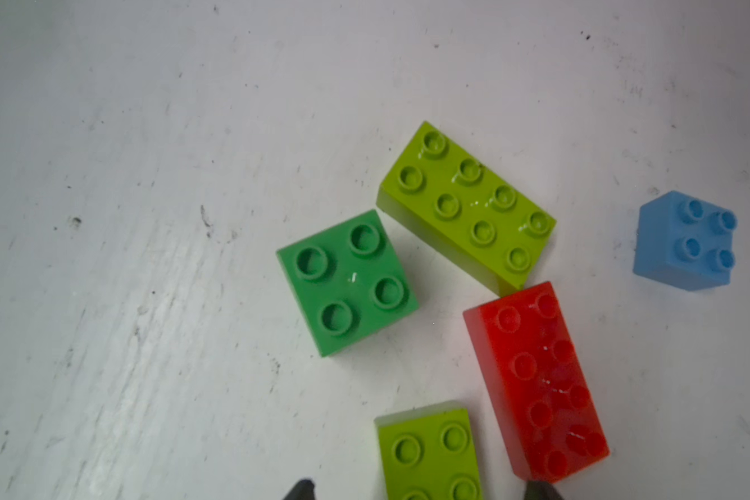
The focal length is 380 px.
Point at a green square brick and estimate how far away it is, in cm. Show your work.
Position in the image: (342, 266)
Opposite edges: (325, 230), (371, 333)
Apparent size = sqrt((371 - 325)**2 + (333 - 230)**2) = 113 px
Real size ~ 3.1 cm
Depth = focal length * real size / apparent size = 380 * 3.1 / 113 = 10.4 cm
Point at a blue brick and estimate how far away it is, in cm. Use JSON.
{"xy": [687, 228], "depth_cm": 16.2}
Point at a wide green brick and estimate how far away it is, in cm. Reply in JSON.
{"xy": [428, 449], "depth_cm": 12.6}
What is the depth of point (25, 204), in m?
0.132
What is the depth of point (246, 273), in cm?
14.2
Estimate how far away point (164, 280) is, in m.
0.136
